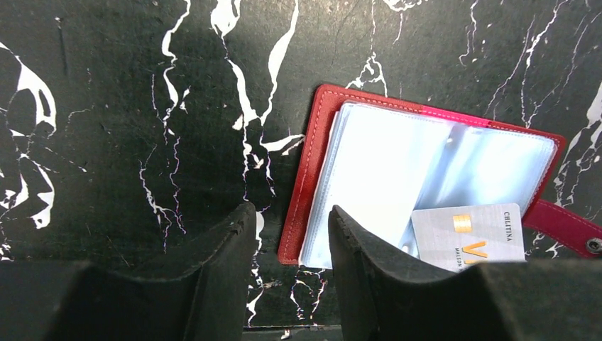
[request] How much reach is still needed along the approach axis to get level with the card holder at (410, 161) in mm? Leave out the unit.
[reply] 32
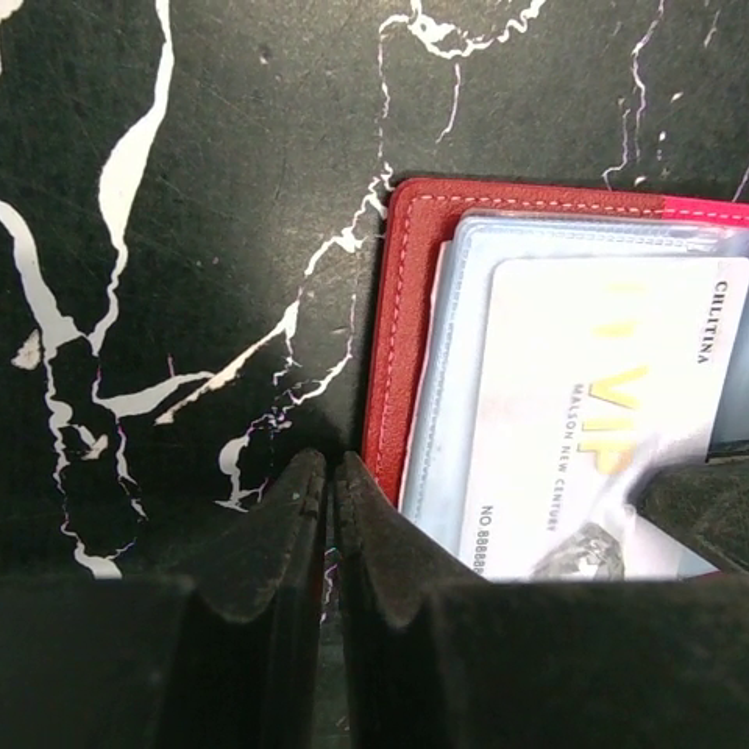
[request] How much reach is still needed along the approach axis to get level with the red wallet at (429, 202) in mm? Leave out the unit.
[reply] 26
